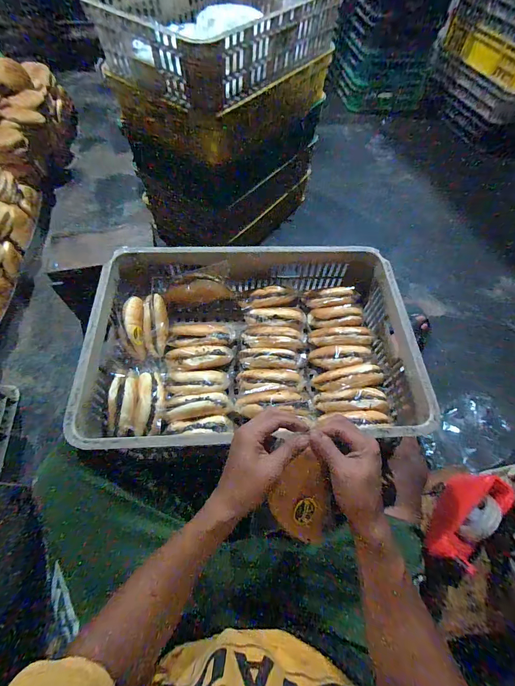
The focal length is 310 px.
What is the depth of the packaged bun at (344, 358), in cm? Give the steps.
Edges: (309, 362), (370, 349)
Real size ≈ 13.4 cm
Size in pixels = √((370 - 309)² + (362 - 349)²) = 62 px
Distance = focal length × real size / size in pixels = 310 × 13.4 / 62 = 67.0 cm
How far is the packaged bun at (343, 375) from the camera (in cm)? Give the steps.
Edges: (312, 381), (383, 374)
Real size ≈ 15.0 cm
Size in pixels = √((383 - 312)² + (381 - 374)²) = 71 px
Distance = focal length × real size / size in pixels = 310 × 15.0 / 71 = 65.5 cm
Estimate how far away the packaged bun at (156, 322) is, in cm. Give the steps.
Edges: (156, 293), (156, 358)
Real size ≈ 14.3 cm
Size in pixels = 358 - 293 = 65 px
Distance = focal length × real size / size in pixels = 310 × 14.3 / 65 = 68.2 cm
